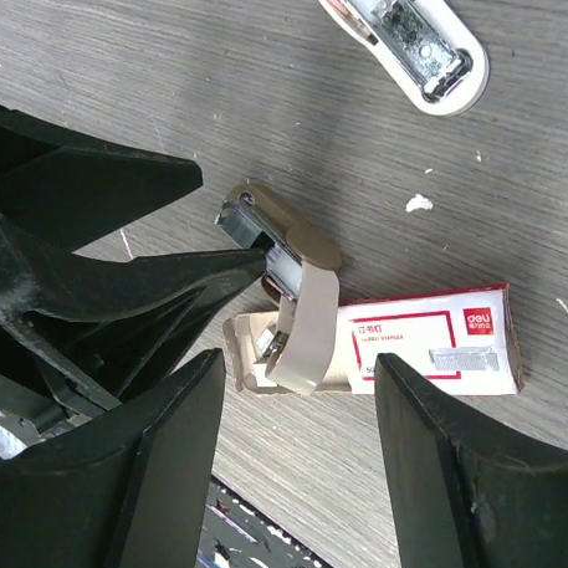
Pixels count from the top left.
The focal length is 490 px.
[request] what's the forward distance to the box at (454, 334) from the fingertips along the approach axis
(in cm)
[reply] 2.4 cm
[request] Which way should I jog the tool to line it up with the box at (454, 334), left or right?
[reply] Right
